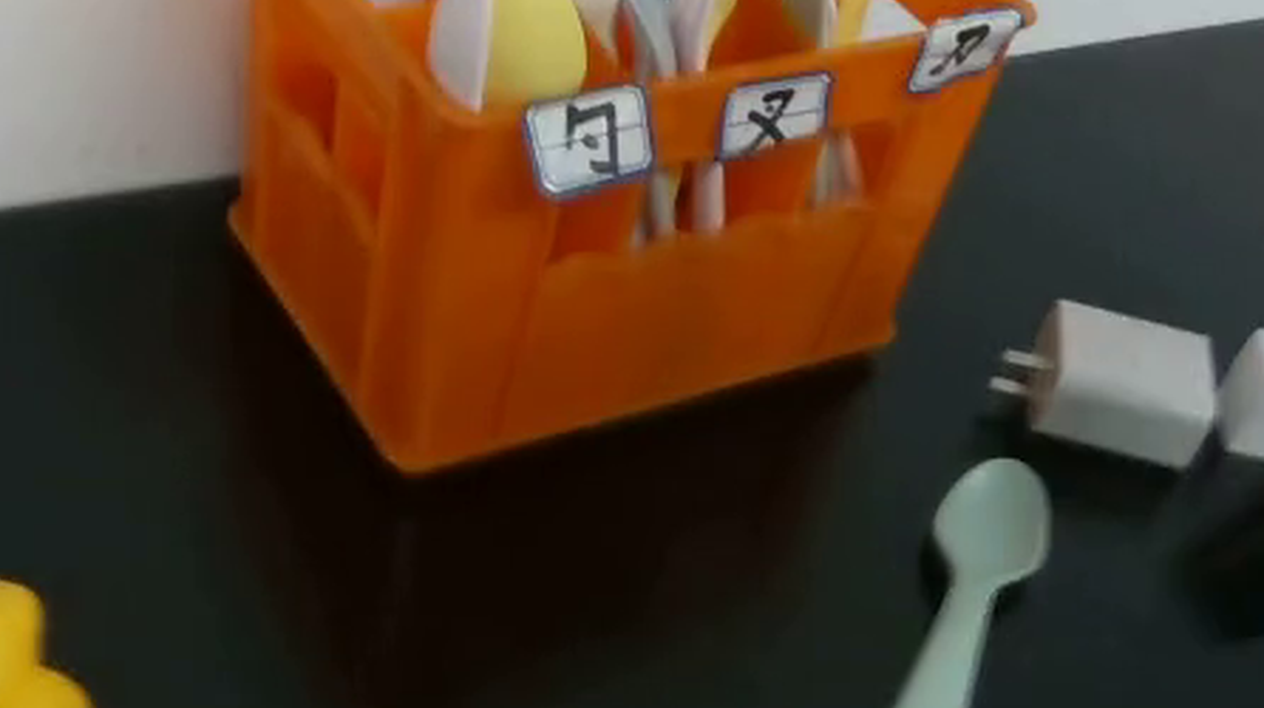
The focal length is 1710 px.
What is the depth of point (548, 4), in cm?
46.3
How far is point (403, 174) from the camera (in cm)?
47.8
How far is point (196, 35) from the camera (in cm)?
60.9
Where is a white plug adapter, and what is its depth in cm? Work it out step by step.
Location: (1120, 383)
Opposite edges: (1006, 354), (1217, 409)
Span in pixels = sqrt((1217 - 1006)^2 + (409 - 354)^2) = 218 px
True span ≈ 7.7 cm
Depth = focal length * true span / span in pixels = 1710 * 7.7 / 218 = 60.4 cm
